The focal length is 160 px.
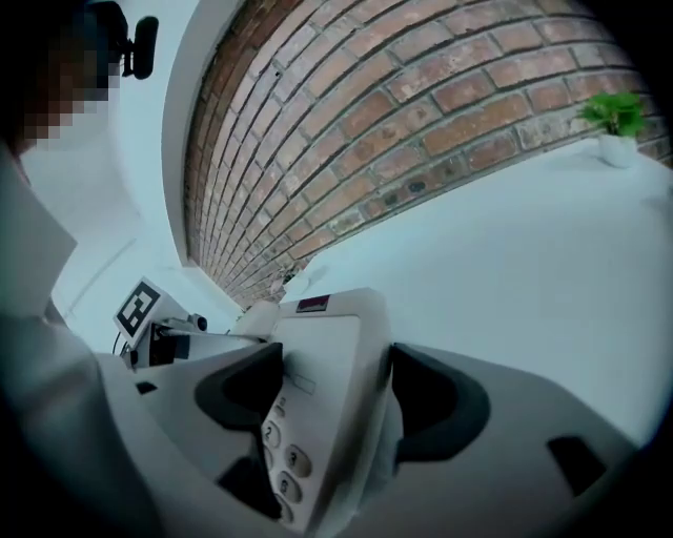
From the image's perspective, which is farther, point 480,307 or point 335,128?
point 335,128

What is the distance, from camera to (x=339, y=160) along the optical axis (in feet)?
1.013

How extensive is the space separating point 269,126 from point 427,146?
363mm

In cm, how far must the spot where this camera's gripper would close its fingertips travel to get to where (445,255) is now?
16.0

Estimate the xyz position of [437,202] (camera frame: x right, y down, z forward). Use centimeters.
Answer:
(19.3, -12.4, 26.0)

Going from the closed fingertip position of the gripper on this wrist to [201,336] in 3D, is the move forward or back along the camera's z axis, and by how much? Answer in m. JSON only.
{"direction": "back", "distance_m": 0.021}

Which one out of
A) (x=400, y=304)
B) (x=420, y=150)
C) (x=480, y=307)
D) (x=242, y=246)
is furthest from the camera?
(x=242, y=246)

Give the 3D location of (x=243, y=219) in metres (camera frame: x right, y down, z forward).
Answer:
(-0.378, -0.197, 0.580)

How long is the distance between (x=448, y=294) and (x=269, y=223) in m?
0.560

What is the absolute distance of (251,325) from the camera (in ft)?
0.440

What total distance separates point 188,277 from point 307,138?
1.987m

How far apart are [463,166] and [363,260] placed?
0.866 ft

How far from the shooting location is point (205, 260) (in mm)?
1188

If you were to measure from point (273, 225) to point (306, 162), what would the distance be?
0.265 meters

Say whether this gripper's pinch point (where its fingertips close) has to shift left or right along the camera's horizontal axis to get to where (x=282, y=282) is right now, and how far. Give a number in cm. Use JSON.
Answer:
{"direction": "left", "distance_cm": 10.3}

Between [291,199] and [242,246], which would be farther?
[242,246]

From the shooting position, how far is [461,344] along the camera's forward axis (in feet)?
0.297

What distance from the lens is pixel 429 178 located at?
26.1 cm

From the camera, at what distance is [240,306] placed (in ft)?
5.488

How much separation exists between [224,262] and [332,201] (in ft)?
3.252

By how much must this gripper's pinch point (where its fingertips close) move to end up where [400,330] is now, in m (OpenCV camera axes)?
(0.068, 0.007, 0.033)

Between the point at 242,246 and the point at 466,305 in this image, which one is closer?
the point at 466,305

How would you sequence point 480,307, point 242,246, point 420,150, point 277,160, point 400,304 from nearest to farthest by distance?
point 480,307 < point 400,304 < point 420,150 < point 277,160 < point 242,246

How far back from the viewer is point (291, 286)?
0.324 meters

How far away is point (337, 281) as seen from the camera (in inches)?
11.81

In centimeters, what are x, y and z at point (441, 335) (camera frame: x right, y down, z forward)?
(8.3, 5.4, 10.6)

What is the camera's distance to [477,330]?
0.287ft
